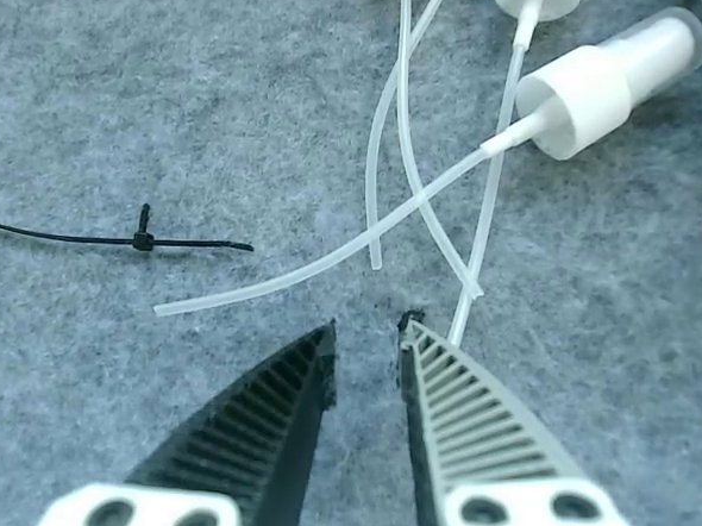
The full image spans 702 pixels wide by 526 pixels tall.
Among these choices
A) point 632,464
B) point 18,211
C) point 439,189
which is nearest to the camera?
point 632,464

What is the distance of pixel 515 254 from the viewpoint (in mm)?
139

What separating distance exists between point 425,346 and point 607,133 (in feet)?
0.251

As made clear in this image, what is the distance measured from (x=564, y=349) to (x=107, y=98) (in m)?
0.160

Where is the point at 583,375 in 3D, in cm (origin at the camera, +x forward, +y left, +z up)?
(12.9, -5.6, -2.7)

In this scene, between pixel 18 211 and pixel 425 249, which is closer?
pixel 425 249

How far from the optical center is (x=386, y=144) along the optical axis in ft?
0.505

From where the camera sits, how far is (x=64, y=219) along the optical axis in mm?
170

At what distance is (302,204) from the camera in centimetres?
15.5

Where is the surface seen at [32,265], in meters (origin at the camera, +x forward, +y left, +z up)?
(0.168, 0.099, -0.001)

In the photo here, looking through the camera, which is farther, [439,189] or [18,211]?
[18,211]

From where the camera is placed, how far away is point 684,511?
11.9 cm

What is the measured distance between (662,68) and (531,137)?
1.32 inches

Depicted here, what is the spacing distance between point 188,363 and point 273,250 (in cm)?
3.9

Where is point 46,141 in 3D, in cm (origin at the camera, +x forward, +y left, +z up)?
(17.9, 10.1, 4.1)

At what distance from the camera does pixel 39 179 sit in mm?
176

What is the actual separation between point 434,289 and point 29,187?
135 mm

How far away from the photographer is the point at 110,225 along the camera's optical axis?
0.166 metres

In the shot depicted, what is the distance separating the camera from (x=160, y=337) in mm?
154

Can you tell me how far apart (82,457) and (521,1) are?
0.174 metres

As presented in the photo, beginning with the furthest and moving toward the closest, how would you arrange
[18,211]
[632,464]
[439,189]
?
[18,211]
[439,189]
[632,464]

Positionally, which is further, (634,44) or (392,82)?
(392,82)

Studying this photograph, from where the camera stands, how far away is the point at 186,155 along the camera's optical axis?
167 millimetres
